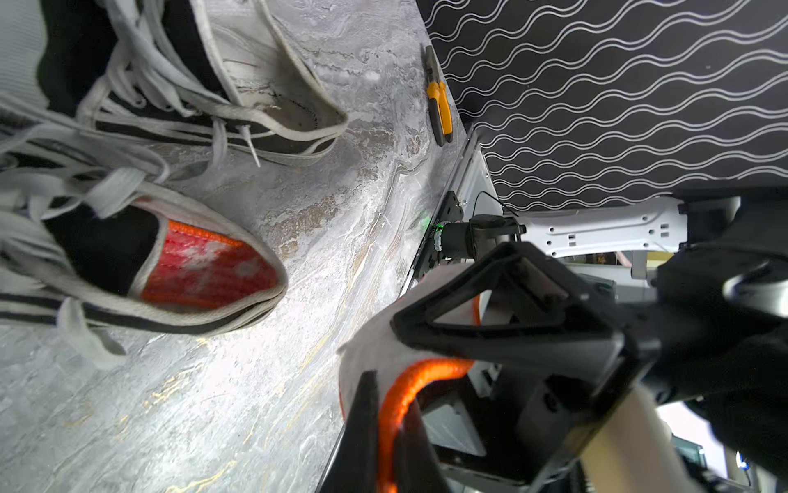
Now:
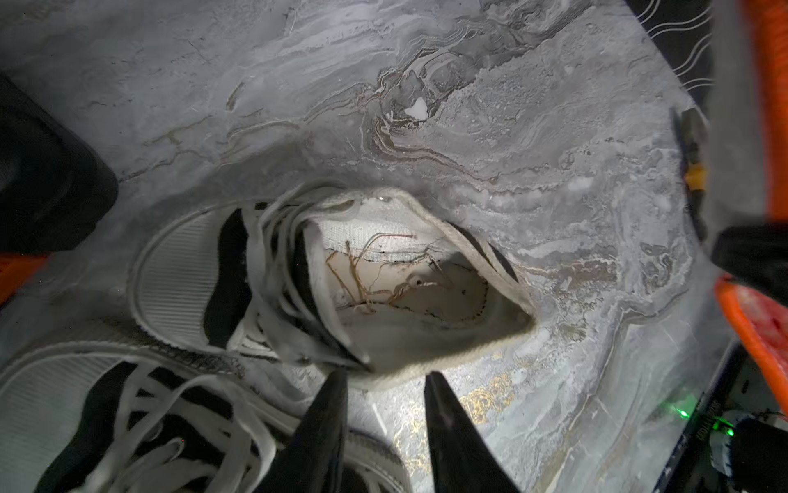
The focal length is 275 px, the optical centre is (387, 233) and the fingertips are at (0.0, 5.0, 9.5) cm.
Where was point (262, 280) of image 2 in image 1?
[133, 23]
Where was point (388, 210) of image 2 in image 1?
[240, 17]
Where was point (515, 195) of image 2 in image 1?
[332, 70]
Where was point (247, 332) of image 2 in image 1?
[110, 91]
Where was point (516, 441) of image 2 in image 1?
[340, 240]
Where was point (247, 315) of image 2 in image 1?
[110, 68]
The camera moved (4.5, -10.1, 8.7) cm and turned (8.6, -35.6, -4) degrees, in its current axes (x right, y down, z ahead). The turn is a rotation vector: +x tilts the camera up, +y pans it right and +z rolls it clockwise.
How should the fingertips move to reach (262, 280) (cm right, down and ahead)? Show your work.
Same point in image 1: (133, 23)
Lens distortion: small, but non-square pixels can throw off triangulation
Depth by eye ≈ 13.2 cm
Right of the camera ≈ -6.0 cm
Down from the camera ≈ 2.1 cm
From the fingertips = (right, down, depth) - fingertips = (-6.0, 2.1, 13.2) - (0.0, 5.0, 9.5) = (-6.0, -2.9, 3.7) cm
Between the fingers? no
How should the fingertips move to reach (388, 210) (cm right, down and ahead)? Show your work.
Same point in image 1: (240, 17)
Lens distortion: small, but non-square pixels can throw off triangulation
Depth by eye ≈ 15.2 cm
Right of the camera ≈ 0.1 cm
Down from the camera ≈ -1.1 cm
From the fingertips = (right, down, depth) - fingertips = (0.1, -1.1, 15.2) - (0.0, 5.0, 9.5) = (0.1, -6.1, 5.7) cm
Between the fingers? no
